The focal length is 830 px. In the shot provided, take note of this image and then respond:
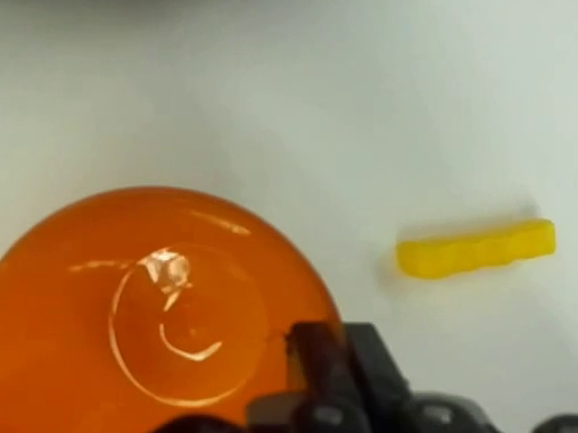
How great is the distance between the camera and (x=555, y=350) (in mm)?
294

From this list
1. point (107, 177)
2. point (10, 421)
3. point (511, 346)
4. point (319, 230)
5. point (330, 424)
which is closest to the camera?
point (330, 424)

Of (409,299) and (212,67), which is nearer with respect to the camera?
(212,67)

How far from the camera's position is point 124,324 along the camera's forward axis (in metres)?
0.180

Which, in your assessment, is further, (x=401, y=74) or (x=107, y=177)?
(x=401, y=74)

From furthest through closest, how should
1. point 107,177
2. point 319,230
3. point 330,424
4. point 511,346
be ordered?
point 511,346 → point 319,230 → point 107,177 → point 330,424

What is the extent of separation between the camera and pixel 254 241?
7.14 inches

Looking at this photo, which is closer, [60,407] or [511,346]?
[60,407]

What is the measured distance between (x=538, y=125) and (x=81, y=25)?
0.492 feet

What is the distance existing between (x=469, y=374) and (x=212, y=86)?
12.7cm

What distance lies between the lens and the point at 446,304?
0.277m

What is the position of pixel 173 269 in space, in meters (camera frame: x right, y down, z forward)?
(-0.025, 0.012, 0.180)

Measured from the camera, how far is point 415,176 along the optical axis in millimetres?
269

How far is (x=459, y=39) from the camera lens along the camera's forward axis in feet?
0.893

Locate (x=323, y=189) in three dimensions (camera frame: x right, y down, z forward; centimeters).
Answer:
(1.0, -0.8, 25.8)

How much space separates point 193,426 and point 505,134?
0.190 m

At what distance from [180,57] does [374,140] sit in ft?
0.216

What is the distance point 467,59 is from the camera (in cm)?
27.4

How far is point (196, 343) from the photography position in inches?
7.24

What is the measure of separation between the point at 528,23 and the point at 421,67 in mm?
40

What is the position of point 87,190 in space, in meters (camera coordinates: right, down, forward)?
(-0.057, -0.007, 0.230)

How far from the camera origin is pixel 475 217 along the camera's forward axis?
27.9cm
